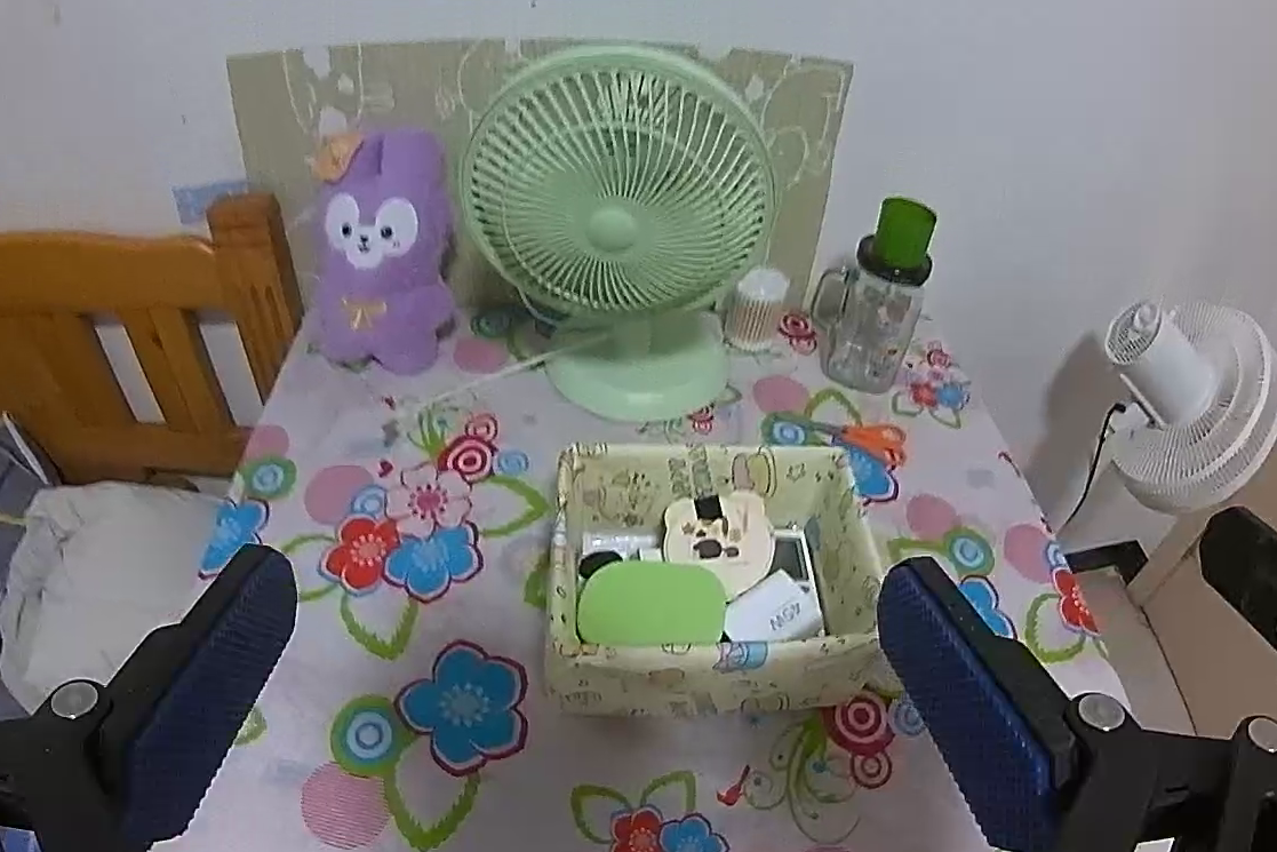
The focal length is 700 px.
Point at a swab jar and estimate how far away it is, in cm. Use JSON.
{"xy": [756, 308], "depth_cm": 66.5}
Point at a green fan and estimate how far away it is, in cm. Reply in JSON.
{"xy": [614, 227], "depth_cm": 44.9}
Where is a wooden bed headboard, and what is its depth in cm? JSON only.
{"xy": [47, 317], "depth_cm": 68.3}
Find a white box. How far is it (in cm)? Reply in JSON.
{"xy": [774, 614], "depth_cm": 39.9}
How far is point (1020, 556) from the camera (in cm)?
48.9
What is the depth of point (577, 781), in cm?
36.6
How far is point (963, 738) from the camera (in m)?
0.074
